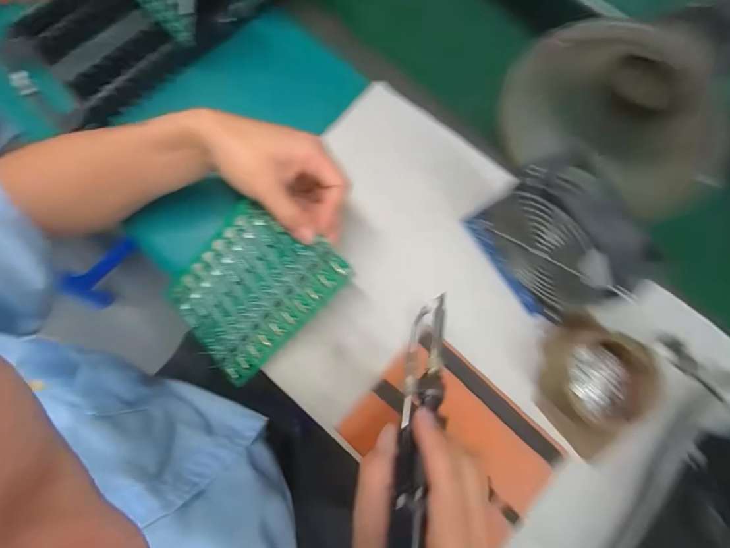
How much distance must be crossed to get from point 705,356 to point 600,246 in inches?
8.41

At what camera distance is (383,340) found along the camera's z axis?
14.33 inches

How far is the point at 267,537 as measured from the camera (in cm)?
32.8

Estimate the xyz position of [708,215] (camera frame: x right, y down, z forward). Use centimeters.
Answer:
(34.2, -5.9, 36.8)

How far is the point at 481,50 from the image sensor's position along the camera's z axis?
519 mm

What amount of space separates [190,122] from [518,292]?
1.104ft

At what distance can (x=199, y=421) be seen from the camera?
40.5 centimetres

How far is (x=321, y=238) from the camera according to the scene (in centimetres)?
31.6

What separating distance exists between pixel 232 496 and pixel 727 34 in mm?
605

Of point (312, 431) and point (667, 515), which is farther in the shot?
point (312, 431)

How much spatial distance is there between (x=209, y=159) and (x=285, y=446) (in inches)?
15.72

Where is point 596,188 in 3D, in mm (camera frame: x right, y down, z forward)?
(169, -63, 270)

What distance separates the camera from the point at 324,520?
488 mm

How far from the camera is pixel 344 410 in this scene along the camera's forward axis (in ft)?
1.142

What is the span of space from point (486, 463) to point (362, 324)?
0.173 meters

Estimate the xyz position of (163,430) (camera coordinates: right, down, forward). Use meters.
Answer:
(-0.196, 0.152, 0.359)

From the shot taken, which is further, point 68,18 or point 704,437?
point 68,18

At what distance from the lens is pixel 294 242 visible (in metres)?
0.326

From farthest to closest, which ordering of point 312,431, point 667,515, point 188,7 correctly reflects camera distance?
point 312,431, point 188,7, point 667,515

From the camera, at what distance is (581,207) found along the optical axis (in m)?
0.264

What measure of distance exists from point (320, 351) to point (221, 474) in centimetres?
14.4

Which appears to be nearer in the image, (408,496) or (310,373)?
(408,496)

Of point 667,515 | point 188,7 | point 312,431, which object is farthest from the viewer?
point 312,431
